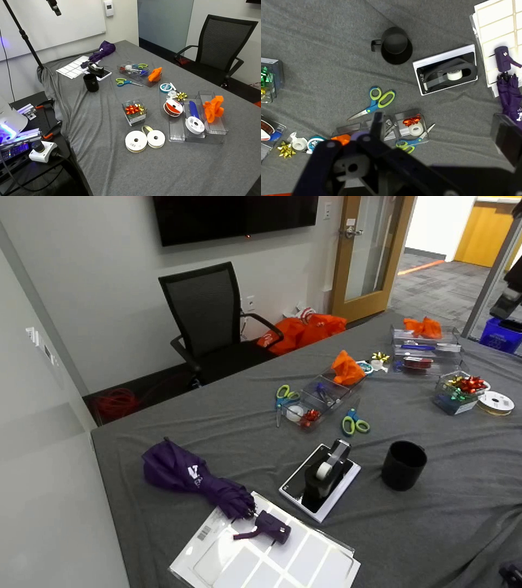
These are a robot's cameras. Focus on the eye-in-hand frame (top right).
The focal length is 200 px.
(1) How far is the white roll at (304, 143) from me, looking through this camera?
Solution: Around 79.4 centimetres.
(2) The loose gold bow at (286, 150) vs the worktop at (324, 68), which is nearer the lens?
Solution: Going with the worktop.
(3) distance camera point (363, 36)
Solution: Roughly 59.1 centimetres from the viewpoint.
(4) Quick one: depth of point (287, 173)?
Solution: The depth is 87.9 centimetres.
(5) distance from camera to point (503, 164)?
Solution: It's 90.1 centimetres away.
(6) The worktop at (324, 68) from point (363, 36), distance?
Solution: Just about 16.1 centimetres.
